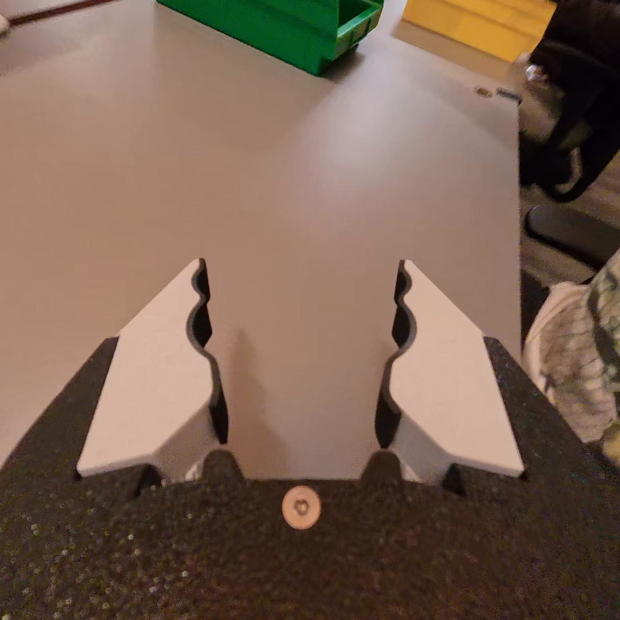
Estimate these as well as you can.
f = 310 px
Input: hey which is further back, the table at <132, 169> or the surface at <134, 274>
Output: The table at <132, 169> sits farther back.
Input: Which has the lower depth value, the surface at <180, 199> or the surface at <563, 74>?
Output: It's the surface at <180, 199>.
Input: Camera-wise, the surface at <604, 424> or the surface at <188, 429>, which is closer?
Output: Looks like the surface at <188, 429>.
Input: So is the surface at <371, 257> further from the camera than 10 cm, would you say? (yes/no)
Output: Yes.
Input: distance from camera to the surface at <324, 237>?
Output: Close to 26.5 cm.
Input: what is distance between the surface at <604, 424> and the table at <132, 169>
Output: approx 43.6 cm
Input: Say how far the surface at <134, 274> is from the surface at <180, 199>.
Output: Best guess: 7.9 cm.
